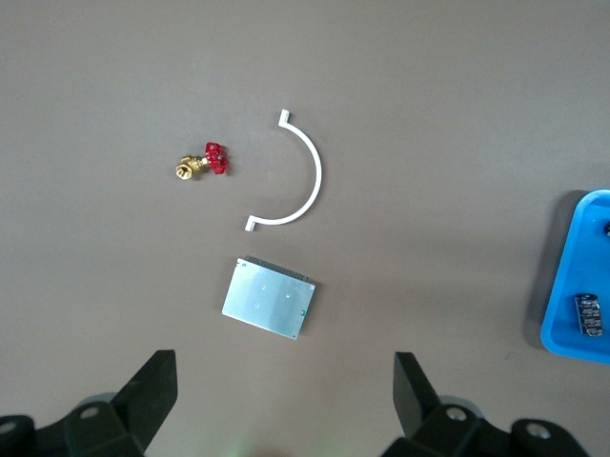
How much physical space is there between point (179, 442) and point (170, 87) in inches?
24.87

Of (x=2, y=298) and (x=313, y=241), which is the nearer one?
(x=313, y=241)

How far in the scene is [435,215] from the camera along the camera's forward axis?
589 mm

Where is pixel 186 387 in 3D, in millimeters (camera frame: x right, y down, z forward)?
(-220, 280, 664)

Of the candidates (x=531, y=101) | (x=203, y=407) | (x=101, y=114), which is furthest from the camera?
(x=203, y=407)

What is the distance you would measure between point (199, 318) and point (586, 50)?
2.419 feet

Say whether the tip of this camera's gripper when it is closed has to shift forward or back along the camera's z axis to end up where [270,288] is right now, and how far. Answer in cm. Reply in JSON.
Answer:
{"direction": "forward", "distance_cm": 42.6}

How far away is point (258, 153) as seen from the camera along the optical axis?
0.597 meters

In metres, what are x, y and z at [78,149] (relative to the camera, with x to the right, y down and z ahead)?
(-0.388, -0.140, 0.619)

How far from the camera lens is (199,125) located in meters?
0.598

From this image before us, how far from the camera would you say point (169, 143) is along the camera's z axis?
0.606 meters

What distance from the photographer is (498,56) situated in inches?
21.62

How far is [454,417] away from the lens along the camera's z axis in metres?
0.102

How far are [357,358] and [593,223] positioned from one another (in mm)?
431

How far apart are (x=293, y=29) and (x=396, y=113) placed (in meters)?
0.206

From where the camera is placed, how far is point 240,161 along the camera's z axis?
0.601 metres

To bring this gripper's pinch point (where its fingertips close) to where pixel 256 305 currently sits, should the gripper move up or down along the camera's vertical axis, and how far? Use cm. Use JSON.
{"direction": "down", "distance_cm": 5.5}

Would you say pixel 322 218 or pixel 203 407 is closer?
pixel 322 218

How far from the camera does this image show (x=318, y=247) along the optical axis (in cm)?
61.1

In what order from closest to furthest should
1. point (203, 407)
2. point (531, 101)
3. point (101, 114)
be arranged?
1. point (531, 101)
2. point (101, 114)
3. point (203, 407)

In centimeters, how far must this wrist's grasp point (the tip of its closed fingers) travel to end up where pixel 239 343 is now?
51.0

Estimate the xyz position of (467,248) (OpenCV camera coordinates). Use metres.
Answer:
(0.257, 0.025, 0.593)

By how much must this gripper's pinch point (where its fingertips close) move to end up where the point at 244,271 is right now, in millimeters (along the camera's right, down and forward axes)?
(-91, 0, 425)

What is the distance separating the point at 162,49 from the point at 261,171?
0.819ft

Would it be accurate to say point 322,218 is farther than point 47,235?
No

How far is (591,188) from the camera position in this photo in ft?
1.857

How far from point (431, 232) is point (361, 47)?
0.309 metres
